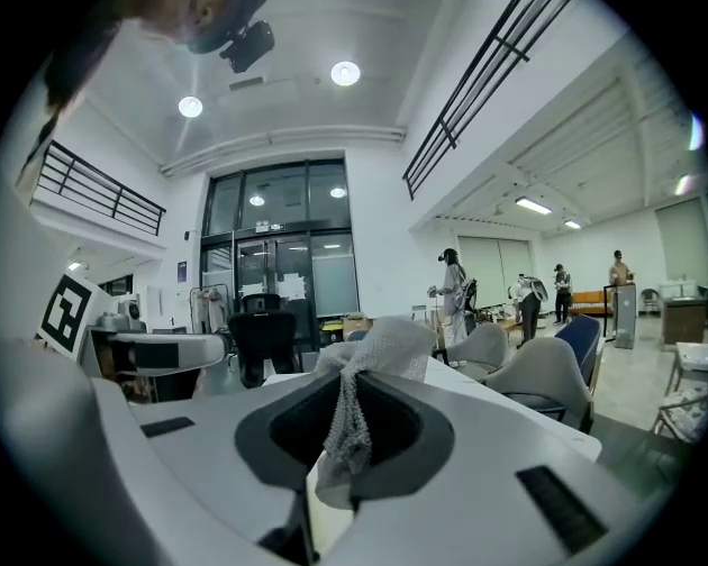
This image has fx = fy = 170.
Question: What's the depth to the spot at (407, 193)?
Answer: Approx. 3.36 m.

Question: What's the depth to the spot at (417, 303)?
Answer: Approx. 3.17 m.

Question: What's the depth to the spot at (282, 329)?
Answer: Approx. 1.16 m.

